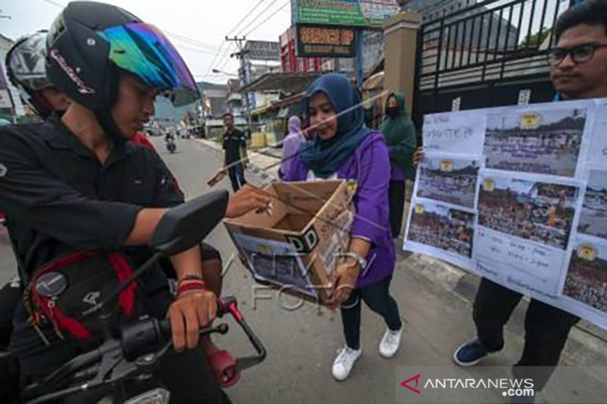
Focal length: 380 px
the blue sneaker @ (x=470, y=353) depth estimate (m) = 1.93
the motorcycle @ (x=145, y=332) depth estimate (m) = 0.97
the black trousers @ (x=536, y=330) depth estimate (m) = 1.53
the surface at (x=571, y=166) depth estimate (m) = 1.26
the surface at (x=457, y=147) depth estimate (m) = 1.61
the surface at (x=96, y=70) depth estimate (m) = 0.98
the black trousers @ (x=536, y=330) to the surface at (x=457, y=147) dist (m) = 0.81
